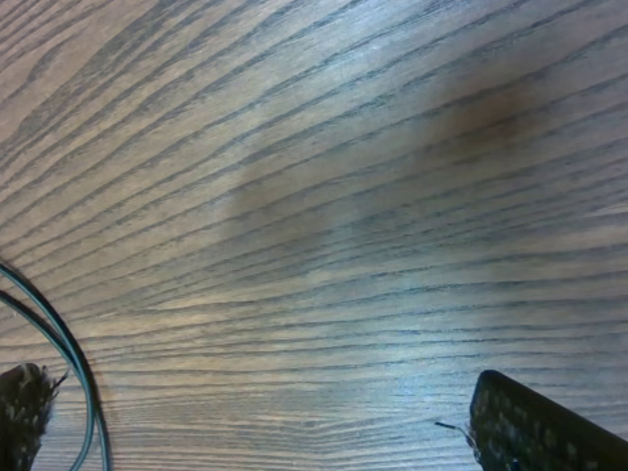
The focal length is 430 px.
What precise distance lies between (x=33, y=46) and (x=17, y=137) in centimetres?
4.3

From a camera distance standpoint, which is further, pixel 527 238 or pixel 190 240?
pixel 190 240

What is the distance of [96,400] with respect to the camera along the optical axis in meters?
0.23

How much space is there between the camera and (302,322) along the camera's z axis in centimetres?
18.0

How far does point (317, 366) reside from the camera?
18.7cm

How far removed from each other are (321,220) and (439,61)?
0.214 feet

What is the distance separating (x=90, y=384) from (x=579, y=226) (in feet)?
0.80

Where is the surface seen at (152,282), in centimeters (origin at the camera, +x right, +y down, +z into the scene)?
(-7.5, 2.2, 19.2)

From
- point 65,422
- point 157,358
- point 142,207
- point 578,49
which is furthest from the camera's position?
point 65,422

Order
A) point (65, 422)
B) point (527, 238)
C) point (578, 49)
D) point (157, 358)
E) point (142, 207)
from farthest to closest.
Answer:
point (65, 422) → point (157, 358) → point (142, 207) → point (527, 238) → point (578, 49)

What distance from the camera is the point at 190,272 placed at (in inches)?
7.28

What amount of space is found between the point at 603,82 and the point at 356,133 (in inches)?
2.74

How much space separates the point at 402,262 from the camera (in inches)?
6.31

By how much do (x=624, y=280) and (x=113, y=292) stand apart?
0.20 metres

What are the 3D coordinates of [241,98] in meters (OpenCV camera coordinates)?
(-0.026, -0.050, 0.152)

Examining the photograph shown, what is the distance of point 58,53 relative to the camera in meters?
0.16

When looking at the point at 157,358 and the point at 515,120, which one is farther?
the point at 157,358

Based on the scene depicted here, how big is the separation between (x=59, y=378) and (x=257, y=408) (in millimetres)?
126

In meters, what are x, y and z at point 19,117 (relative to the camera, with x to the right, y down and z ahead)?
(-0.132, -0.053, 0.177)

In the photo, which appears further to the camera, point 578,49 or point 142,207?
point 142,207

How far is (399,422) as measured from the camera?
187mm

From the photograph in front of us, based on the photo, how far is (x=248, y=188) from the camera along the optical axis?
164 mm

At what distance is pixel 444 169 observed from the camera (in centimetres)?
14.5
